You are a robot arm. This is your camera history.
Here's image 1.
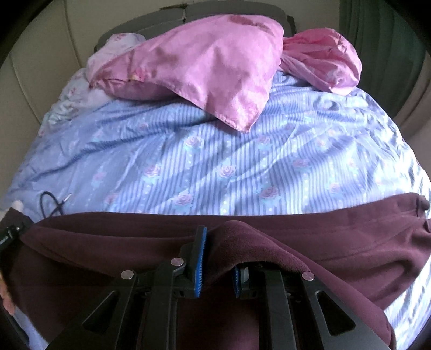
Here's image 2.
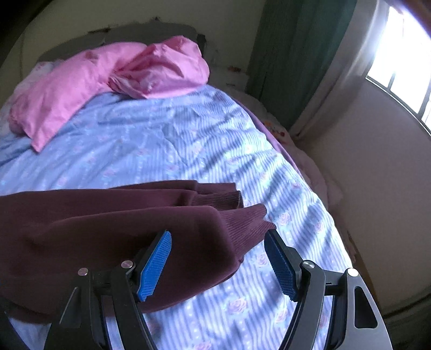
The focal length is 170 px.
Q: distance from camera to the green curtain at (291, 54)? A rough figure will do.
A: Measured from the camera, the green curtain at (291, 54) is 951 millimeters away.
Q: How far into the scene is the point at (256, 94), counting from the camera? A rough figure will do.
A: The camera sees the point at (256, 94) at a depth of 1513 millimeters.
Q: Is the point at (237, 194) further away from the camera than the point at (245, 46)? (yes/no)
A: no
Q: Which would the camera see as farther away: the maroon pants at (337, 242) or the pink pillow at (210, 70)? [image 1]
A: In terms of distance to the camera, between the maroon pants at (337, 242) and the pink pillow at (210, 70) the larger belongs to the pink pillow.
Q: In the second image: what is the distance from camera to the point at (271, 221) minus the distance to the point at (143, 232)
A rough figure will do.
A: With the point at (143, 232) set to zero depth, the point at (271, 221) sits at 107 millimeters.
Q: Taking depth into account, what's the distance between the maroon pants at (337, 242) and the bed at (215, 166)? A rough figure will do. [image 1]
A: The estimated distance from the bed at (215, 166) to the maroon pants at (337, 242) is 173 millimeters.
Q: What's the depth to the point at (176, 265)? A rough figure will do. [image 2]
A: As far as I can tell, the point at (176, 265) is 122 millimeters from the camera.
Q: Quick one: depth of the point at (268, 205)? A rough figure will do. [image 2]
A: Along the camera's viewing axis, the point at (268, 205) is 241 millimeters out.
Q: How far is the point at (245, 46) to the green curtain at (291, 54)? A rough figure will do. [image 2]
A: The distance separating the point at (245, 46) and the green curtain at (291, 54) is roughly 684 millimeters.
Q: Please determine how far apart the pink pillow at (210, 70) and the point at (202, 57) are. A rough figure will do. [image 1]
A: The pink pillow at (210, 70) and the point at (202, 57) sit about 31 millimeters from each other.
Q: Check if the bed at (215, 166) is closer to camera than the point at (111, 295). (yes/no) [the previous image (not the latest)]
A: no
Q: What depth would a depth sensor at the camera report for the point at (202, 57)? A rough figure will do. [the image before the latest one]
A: The distance between the lens and the point at (202, 57) is 222 millimeters.
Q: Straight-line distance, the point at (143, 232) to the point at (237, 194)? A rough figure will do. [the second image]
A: The 3D distance between the point at (143, 232) and the point at (237, 194) comes to 132 millimeters.
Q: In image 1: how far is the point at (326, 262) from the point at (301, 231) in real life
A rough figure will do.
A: Going straight from the point at (301, 231) to the point at (326, 262) covers 43 millimeters.
